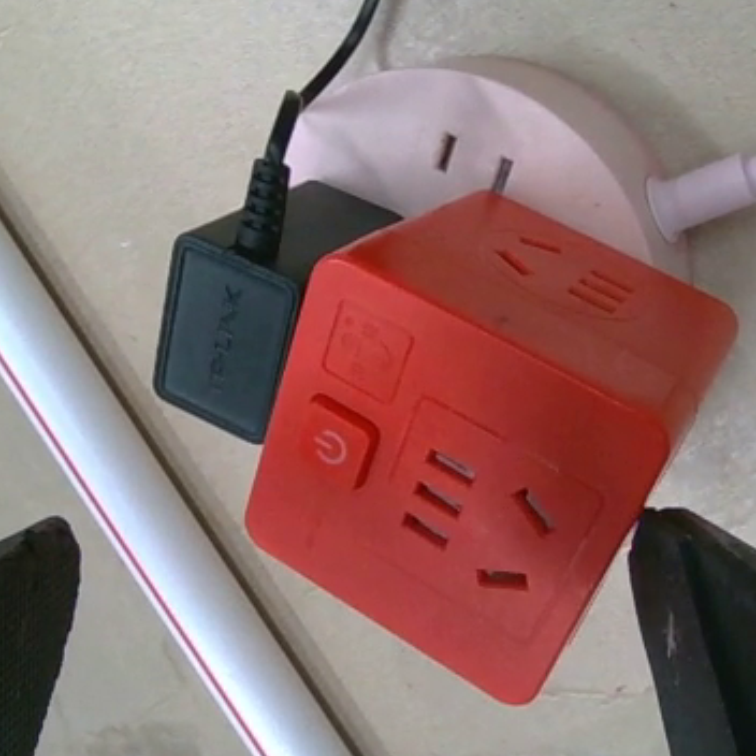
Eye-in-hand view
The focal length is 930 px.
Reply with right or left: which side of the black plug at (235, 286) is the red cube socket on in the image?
Right

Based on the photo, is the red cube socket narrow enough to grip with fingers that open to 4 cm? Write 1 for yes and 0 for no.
0

